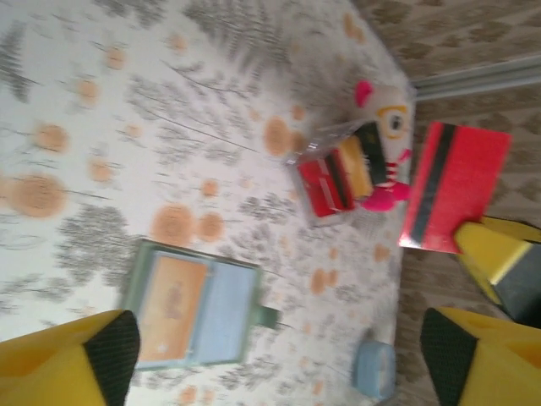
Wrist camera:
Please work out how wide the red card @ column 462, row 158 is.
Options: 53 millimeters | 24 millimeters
53 millimeters
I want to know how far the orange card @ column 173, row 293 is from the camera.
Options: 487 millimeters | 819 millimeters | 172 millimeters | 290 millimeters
290 millimeters
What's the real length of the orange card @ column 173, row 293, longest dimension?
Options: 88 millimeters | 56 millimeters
88 millimeters
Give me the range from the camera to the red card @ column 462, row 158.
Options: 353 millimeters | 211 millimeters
211 millimeters
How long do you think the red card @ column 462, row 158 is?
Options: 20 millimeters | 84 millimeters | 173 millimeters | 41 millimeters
84 millimeters
